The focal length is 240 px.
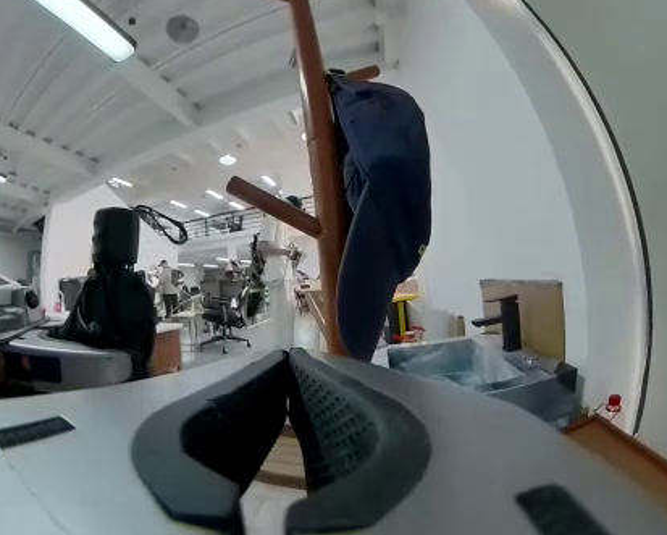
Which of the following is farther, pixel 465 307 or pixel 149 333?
pixel 465 307

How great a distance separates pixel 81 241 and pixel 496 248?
20.603ft

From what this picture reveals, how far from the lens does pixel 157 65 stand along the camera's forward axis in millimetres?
1318

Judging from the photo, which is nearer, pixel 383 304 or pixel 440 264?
pixel 383 304

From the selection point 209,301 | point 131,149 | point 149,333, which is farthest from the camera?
point 209,301

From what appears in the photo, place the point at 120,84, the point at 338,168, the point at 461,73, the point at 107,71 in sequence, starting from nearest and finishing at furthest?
the point at 338,168, the point at 461,73, the point at 107,71, the point at 120,84

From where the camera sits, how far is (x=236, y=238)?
3.73 meters

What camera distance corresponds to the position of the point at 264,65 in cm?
169.0

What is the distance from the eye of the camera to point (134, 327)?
15.3cm

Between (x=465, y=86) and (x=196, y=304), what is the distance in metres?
4.10

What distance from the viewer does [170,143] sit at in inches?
82.17

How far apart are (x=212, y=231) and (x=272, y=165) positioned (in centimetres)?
155.0

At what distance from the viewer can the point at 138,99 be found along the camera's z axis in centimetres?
162.7

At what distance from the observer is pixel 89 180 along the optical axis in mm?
2449

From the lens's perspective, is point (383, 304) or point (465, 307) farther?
point (465, 307)

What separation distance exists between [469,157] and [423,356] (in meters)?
0.91

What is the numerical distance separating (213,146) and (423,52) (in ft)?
9.88

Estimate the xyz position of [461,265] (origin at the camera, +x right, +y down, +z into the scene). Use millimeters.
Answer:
(782, 5, 1469)

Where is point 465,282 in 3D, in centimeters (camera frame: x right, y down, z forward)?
(78.4, 10.0, 141.8)

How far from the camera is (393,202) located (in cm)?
17.8

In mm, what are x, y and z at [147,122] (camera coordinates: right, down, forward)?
(-2117, -1655, 1988)

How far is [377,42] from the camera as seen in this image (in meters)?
1.66

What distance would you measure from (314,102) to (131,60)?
2.33 meters
